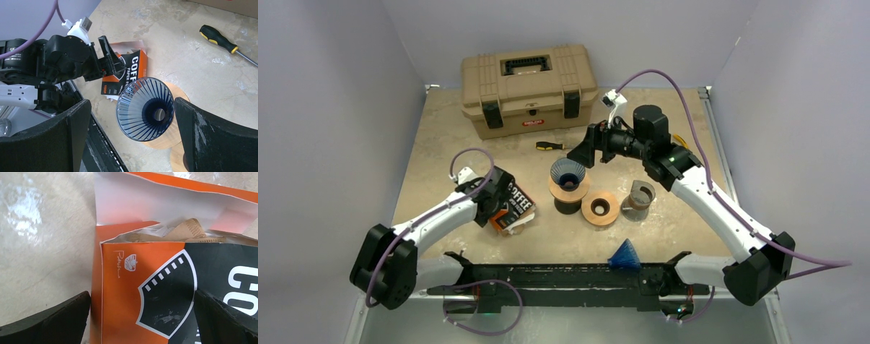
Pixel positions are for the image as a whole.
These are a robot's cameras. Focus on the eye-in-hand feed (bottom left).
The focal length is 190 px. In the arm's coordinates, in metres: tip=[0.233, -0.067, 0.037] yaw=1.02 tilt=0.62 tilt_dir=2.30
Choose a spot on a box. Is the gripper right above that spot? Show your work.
Box: at (150, 301)
Going straight down, the gripper lands at: (145, 293)
Offset right in the image ~ 0.002 m
Offset up in the image ~ 0.001 m
Image right, in the arm's axes = (cos(yaw), sin(yaw)) = (cos(1.02), sin(1.02)) = (0.523, 0.852)
Image up, in the arm's axes = (-sin(yaw), cos(yaw)) = (-0.852, 0.523)
Move = offset right * image right + offset up * image up = 0.002 * (0.523, 0.852) + 0.001 * (-0.852, 0.523) = (0.000, 0.002) m
New position = tip + move = (0.233, -0.067) + (0.000, 0.002) = (0.233, -0.065) m
Distance to move = sqrt(0.000**2 + 0.002**2) = 0.002 m
Lined up (within 0.02 m)? 0.002 < 0.02, so yes
